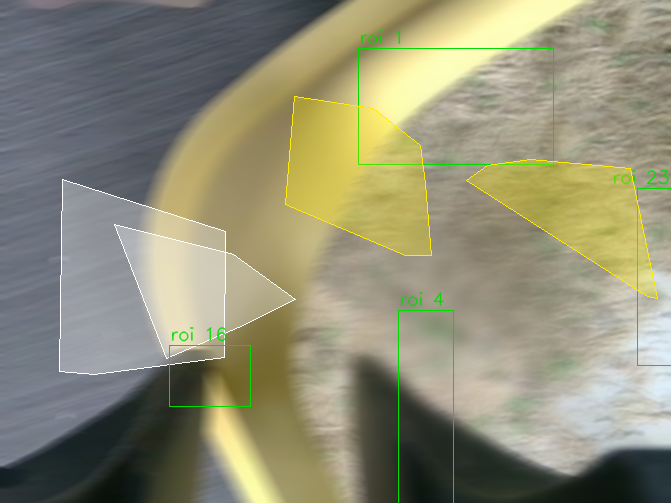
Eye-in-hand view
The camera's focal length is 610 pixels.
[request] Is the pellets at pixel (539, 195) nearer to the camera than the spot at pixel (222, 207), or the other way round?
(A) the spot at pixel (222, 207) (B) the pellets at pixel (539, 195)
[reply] A
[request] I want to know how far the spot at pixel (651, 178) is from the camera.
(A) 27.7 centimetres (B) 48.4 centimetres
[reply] A
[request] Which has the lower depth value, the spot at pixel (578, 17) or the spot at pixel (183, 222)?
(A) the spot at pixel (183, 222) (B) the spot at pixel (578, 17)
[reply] A
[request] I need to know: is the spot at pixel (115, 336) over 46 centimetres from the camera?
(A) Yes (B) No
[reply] B
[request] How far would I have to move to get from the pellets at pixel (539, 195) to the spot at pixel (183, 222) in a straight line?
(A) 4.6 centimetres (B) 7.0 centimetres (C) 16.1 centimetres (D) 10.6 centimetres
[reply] C
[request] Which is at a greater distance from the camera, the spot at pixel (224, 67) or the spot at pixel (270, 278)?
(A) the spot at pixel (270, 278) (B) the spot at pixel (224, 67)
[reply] B
